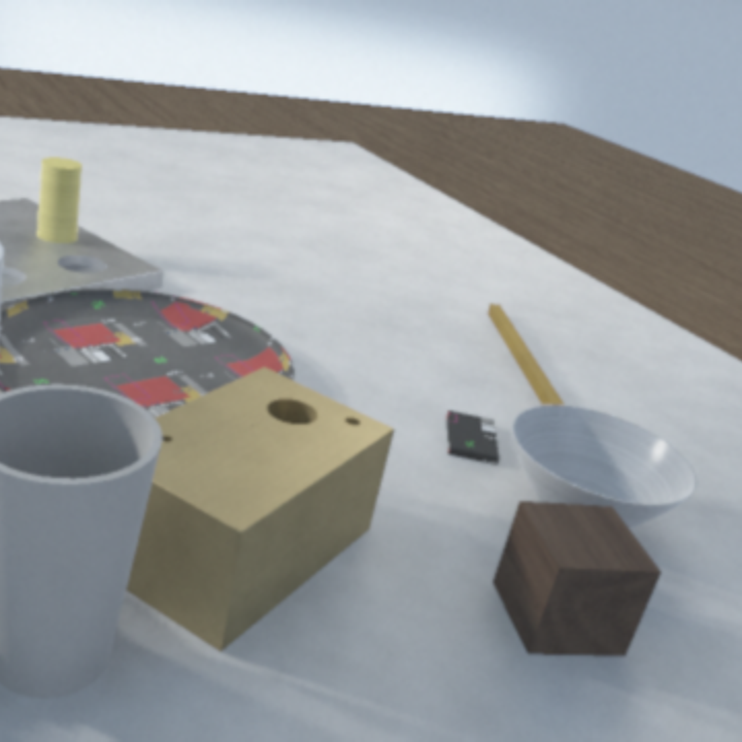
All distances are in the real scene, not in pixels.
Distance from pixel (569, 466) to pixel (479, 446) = 5.6cm
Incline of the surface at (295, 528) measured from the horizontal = 90 degrees
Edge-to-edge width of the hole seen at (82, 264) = 3.7cm
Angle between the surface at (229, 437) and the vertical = 90 degrees
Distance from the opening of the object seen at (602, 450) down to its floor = 4.3cm
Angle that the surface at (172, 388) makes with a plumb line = 90 degrees
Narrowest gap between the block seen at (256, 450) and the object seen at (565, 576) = 6.8cm
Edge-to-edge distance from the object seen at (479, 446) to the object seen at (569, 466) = 2.6cm
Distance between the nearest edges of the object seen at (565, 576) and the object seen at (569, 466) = 1.7cm
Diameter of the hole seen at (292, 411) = 2.6cm
